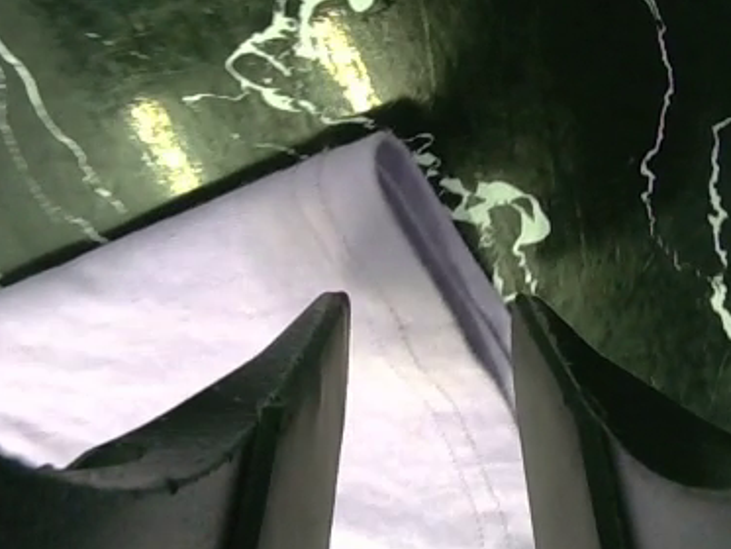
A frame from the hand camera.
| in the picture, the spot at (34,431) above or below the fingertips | Below |
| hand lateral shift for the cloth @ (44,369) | Left: 4.0 inches |
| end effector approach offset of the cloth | 0.7 inches |
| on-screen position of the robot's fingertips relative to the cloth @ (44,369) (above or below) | Above |
